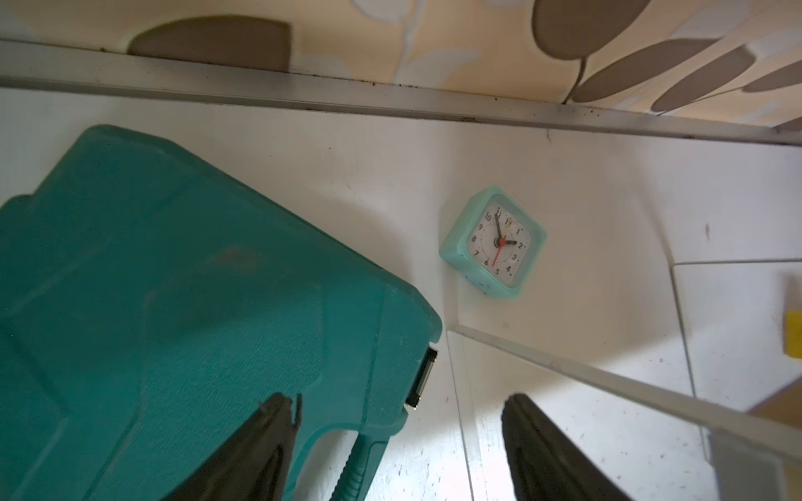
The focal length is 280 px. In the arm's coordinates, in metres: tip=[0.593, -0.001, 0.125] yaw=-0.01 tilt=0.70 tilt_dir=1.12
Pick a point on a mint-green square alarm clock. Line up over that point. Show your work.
Mint-green square alarm clock: pixel (494, 242)
Spot straight below the gripper: (367, 371)
Gap right in the picture ≈ 0.101 m
Gap up in the picture ≈ 0.071 m
Picture right, in the arm's axes = (cos(yaw), sin(yaw)) = (cos(-0.01), sin(-0.01)) = (1.000, -0.010)
Picture up, in the arm's axes = (-sin(yaw), cos(yaw)) = (0.010, 1.000)
Move = gap right × picture right + gap up × picture up = 0.101 × (1.000, -0.010) + 0.071 × (0.010, 1.000) = (0.102, 0.070) m
Target = tip + move = (0.593, -0.001) + (0.102, 0.070) = (0.695, 0.069) m
Distance to move = √(0.102² + 0.070²) = 0.124 m
Lined up before the move (within 0.02 m)? 0.124 ≥ 0.02, so no
